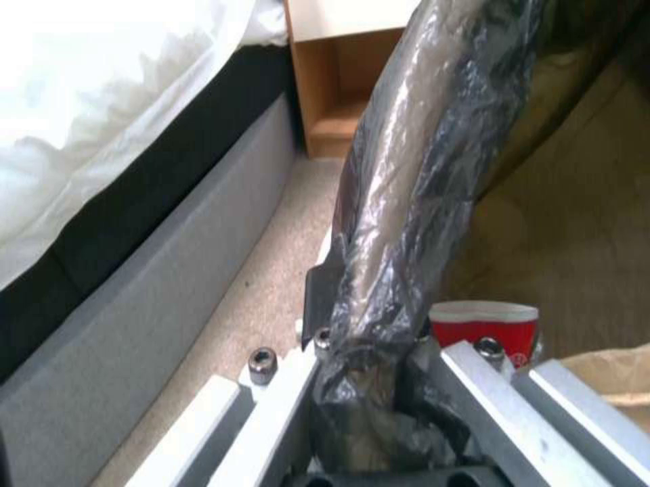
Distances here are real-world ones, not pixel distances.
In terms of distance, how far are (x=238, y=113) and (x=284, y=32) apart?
0.244m

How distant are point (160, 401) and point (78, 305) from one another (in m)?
0.189

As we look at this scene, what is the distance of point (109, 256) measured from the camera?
526mm

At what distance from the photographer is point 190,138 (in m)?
0.632

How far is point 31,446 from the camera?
1.481 feet

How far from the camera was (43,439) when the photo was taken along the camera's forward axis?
1.517 feet

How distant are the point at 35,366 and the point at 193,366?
0.782 feet

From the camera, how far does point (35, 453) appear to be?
0.457 meters

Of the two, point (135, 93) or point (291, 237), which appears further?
point (291, 237)

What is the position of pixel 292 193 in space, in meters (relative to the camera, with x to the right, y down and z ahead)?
(-0.090, -0.111, 0.944)

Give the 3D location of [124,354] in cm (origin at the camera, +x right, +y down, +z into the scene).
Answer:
(-32.7, 13.4, 53.8)

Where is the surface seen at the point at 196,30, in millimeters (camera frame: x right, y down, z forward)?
(-208, -265, 538)

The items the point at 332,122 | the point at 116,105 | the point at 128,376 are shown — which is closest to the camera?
the point at 116,105

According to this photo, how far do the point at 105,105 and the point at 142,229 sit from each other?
0.172 meters

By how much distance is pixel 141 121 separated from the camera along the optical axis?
505mm

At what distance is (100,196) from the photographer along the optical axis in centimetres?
49.9

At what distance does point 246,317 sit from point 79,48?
431 mm

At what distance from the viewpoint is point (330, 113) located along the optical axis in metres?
1.103

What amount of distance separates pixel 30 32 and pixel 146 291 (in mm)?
306

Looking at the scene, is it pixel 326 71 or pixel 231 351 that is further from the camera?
pixel 326 71

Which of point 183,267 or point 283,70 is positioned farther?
point 283,70

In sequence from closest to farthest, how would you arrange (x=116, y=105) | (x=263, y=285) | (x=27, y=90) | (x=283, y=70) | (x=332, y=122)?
(x=27, y=90)
(x=116, y=105)
(x=263, y=285)
(x=283, y=70)
(x=332, y=122)

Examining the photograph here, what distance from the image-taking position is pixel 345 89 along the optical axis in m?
1.182
